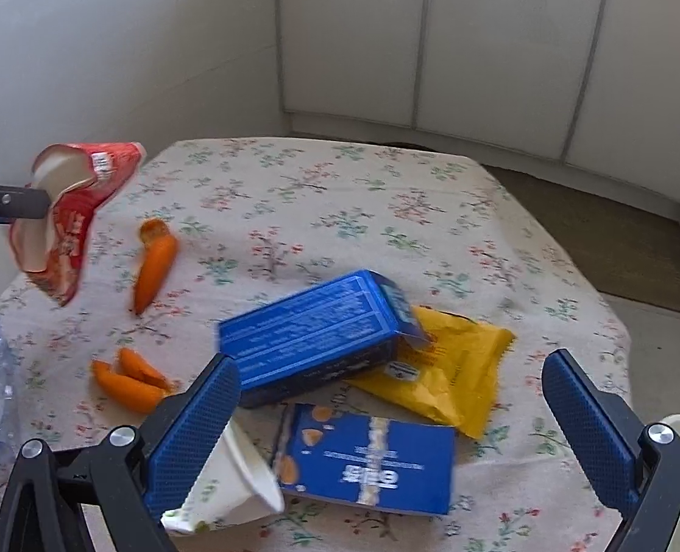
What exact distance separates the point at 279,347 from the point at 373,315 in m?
0.058

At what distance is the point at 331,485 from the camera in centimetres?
17.9

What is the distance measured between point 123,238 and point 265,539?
0.319 metres

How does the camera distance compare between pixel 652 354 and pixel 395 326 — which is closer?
pixel 395 326

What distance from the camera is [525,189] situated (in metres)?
0.849

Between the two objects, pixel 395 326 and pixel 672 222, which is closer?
pixel 395 326

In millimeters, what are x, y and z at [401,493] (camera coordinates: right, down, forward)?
(29, 116, 174)

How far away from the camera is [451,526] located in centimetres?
17.1

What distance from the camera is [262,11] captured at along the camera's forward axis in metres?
0.765

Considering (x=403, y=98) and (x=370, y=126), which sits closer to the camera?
(x=403, y=98)

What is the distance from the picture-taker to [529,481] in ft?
0.597

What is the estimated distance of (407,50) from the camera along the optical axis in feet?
2.532

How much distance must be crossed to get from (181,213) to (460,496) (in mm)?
357

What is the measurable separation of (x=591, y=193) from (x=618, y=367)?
0.812 meters

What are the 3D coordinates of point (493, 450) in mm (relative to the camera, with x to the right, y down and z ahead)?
(90, 109, 199)

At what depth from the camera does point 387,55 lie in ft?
2.624

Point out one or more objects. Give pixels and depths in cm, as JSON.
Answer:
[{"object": "paper cone", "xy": [229, 484], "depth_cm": 15.1}]

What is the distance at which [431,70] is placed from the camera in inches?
30.89
